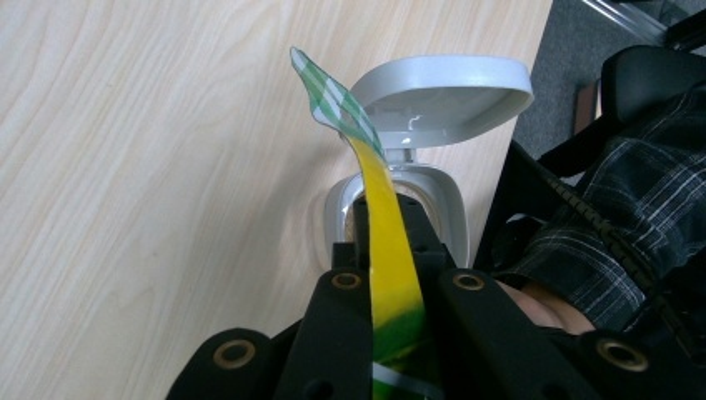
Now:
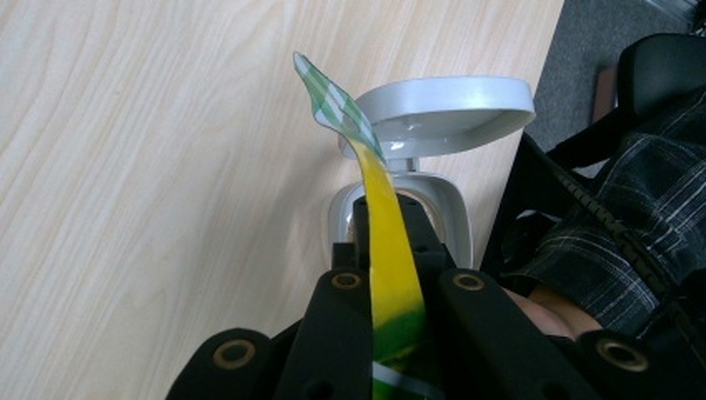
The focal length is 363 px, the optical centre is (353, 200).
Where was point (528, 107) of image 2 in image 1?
[528, 89]
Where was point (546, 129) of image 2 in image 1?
[530, 143]
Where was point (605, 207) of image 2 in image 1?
[593, 207]
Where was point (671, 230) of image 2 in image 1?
[653, 229]
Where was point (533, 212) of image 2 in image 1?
[522, 216]
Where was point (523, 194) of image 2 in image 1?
[512, 199]
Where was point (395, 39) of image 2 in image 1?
[389, 42]
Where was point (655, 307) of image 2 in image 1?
[640, 302]
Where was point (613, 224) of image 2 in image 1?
[601, 223]
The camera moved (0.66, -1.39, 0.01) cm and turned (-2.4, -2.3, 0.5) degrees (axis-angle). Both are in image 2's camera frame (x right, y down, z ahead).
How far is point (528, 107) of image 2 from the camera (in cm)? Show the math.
Same point in image 1: (528, 89)
Lens distortion: small
Corrected for the turn = (528, 89) rotated by (2.4, 2.3, -0.5) degrees = (548, 68)
Shift in y = 68 - 107 = -39 px
Pixels from centre = 68 - 200 = -132 px
Depth = (focal length * move down - pixels from centre * move ahead) / shift = (363 * (-1.39) - (-132) * 0.01) / (-39) = (-504.57 - (-1.32)) / (-39) = -503.25 / (-39) = 12.9 cm
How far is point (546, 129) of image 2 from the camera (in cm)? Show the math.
Same point in image 1: (530, 143)
Lens distortion: small
Corrected for the turn = (530, 143) rotated by (2.4, 2.3, -0.5) degrees = (549, 124)
Shift in y = 124 - 129 = -5 px, too small to triangulate
Depth by eye ~ 107.9 cm
